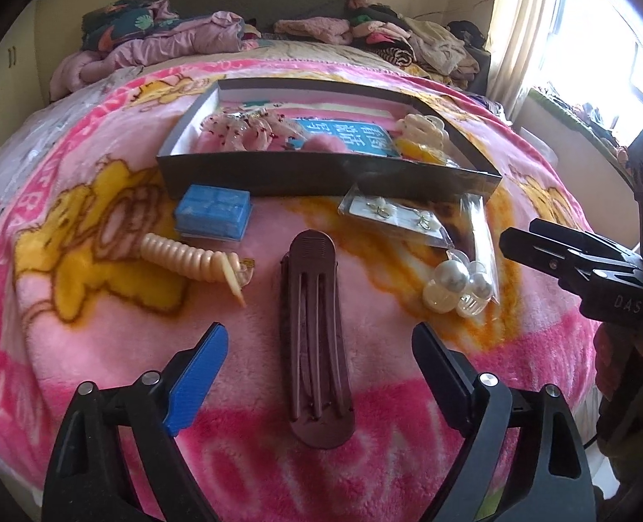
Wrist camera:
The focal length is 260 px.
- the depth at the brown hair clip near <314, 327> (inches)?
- approximately 4.7 inches
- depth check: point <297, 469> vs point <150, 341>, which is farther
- point <150, 341>
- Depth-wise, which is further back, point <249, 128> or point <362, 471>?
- point <249, 128>
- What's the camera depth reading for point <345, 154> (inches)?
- approximately 6.5 inches
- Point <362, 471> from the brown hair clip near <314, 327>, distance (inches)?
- approximately 3.1 inches
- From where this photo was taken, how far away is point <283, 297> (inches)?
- approximately 5.3 inches
